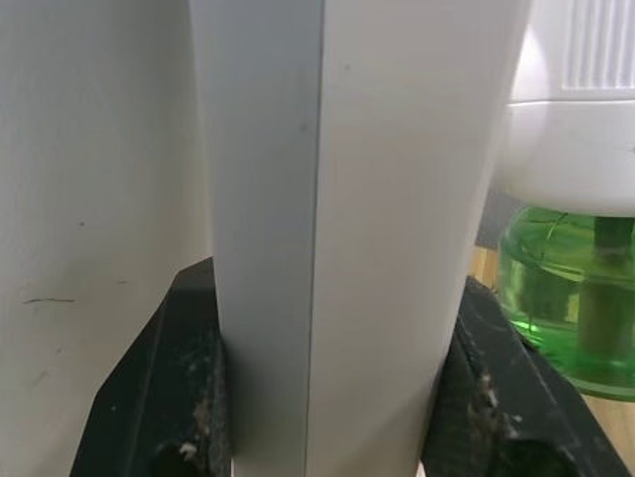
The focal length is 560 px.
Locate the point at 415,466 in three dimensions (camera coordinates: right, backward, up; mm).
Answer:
(13, -79, -31)

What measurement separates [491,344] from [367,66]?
0.115ft

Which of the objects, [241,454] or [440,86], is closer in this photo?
[440,86]

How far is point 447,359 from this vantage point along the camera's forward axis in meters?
0.07

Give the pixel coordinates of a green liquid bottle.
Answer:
[607,323]

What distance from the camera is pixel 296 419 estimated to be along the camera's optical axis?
6.9 centimetres

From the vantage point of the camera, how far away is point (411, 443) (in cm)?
7.4

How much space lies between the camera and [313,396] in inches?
2.63

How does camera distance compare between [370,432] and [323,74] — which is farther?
[370,432]

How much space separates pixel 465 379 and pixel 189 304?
3.4 centimetres

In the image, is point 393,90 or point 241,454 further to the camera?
point 241,454

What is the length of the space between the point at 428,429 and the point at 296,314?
2.7 cm

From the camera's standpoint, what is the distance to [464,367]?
0.07m

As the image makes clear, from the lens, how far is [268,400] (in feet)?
0.22

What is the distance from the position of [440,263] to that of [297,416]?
1.01 inches

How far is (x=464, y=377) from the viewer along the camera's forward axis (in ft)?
0.21

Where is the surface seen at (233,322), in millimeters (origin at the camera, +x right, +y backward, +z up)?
(-9, -64, -9)

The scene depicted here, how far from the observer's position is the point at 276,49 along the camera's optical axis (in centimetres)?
5.1
